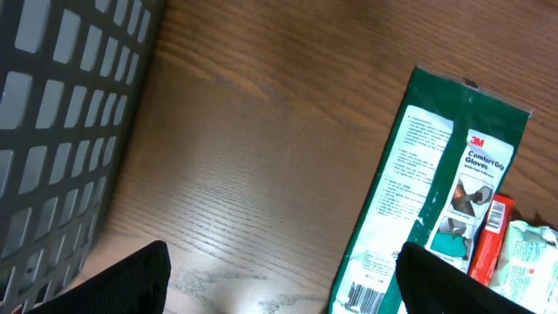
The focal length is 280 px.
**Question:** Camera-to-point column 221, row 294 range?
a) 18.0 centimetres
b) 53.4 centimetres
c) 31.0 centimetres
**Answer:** c) 31.0 centimetres

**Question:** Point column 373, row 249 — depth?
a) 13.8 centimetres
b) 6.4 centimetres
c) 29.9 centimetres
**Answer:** c) 29.9 centimetres

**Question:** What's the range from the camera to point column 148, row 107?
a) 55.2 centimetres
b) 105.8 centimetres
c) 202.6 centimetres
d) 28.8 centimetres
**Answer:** d) 28.8 centimetres

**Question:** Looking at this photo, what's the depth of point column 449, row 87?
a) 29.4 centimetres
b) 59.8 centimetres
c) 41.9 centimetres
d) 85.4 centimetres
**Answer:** a) 29.4 centimetres

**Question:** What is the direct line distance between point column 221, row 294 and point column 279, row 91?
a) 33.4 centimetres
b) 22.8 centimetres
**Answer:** b) 22.8 centimetres

